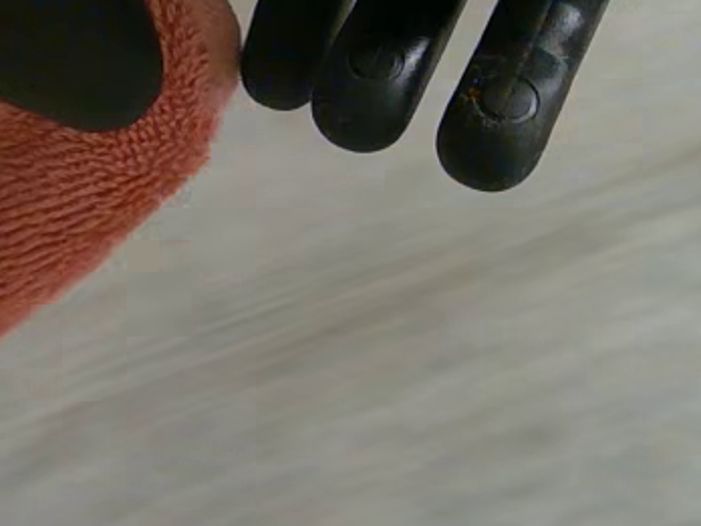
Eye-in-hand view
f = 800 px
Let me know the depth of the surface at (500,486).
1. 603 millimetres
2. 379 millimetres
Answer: 1
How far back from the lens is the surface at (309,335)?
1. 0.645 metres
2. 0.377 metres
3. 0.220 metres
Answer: 1
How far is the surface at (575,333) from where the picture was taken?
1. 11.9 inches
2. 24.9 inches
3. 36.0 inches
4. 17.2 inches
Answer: 2
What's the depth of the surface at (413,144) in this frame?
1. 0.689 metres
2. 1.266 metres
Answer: 1
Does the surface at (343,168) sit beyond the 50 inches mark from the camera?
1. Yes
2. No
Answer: 2
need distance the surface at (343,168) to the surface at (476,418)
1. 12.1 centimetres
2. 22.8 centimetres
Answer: 2
